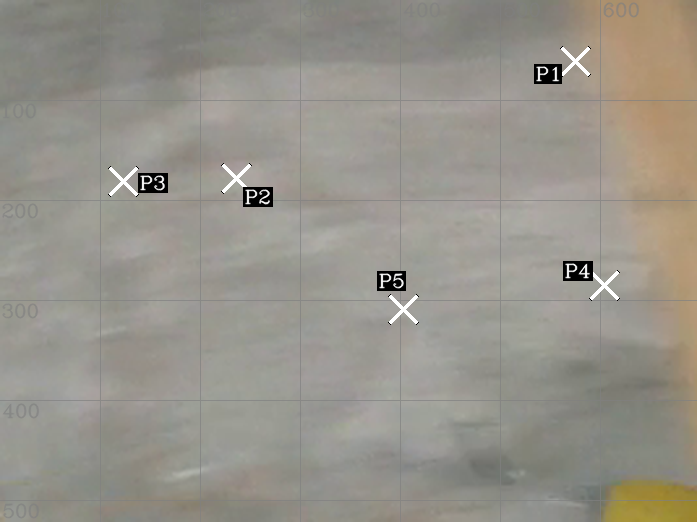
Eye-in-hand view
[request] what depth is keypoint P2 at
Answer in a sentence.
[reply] The distance from the camera to keypoint P2 is 8.6 in.
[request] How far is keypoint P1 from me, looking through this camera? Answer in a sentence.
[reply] From the look of it, keypoint P1 is 7.9 in from the camera.
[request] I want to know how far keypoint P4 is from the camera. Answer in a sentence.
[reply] The camera's distance to keypoint P4 comes out to 7.9 in.
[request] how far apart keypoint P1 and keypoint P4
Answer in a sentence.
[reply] In the real scene, keypoint P1 and keypoint P4 are separated by 1.7 in, point to point.
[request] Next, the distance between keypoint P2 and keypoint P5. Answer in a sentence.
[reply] Going straight from keypoint P2 to keypoint P5 covers 1.8 in.
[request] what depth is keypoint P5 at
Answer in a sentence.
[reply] The estimated depth of keypoint P5 from the camera is 8.2 in.
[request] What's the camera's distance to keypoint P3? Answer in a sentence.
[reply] Keypoint P3 has a depth from the camera of 8.8 in.
